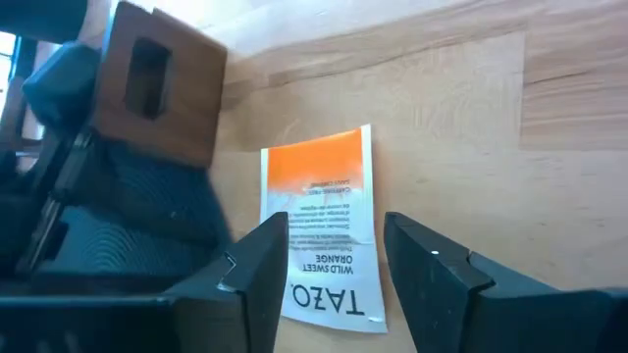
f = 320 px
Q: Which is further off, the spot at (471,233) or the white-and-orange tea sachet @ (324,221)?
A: white-and-orange tea sachet @ (324,221)
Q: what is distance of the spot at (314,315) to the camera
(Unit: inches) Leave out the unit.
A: 5.5
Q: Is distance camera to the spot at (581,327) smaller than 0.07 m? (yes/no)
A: yes
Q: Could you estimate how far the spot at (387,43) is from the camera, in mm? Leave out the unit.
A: 134
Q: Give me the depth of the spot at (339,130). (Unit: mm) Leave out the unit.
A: 143
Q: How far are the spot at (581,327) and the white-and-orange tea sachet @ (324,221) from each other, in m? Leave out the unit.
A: 0.106
